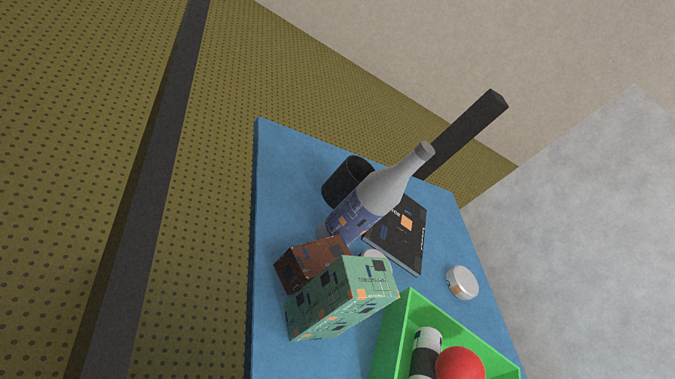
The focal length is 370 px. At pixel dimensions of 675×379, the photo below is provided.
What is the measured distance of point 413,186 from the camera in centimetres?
111.6

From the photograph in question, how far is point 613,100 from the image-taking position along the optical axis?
3.296 feet

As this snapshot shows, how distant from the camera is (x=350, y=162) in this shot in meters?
0.856

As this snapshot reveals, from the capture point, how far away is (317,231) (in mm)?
766

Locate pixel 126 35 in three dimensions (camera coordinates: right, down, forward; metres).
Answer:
(-1.190, -0.868, 2.075)

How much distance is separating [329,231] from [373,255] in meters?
0.117

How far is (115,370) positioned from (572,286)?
3.531ft

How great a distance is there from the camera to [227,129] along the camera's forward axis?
2083 millimetres

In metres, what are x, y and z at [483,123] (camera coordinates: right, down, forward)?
(0.714, -0.323, 1.804)

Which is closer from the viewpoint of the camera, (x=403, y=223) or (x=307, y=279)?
(x=307, y=279)

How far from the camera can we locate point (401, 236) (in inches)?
35.78

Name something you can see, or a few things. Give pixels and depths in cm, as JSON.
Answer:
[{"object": "bottle", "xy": [373, 197], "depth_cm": 65.0}, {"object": "book", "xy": [401, 234], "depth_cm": 91.1}, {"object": "can", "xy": [462, 283], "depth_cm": 89.9}, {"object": "box", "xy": [308, 261], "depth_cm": 62.9}]

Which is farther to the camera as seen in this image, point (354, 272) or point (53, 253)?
point (53, 253)

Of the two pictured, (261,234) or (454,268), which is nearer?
(261,234)

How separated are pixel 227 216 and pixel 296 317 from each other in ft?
4.047

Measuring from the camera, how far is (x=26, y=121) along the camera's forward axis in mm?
1469

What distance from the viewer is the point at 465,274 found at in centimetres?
93.0

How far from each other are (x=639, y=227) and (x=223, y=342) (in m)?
1.349
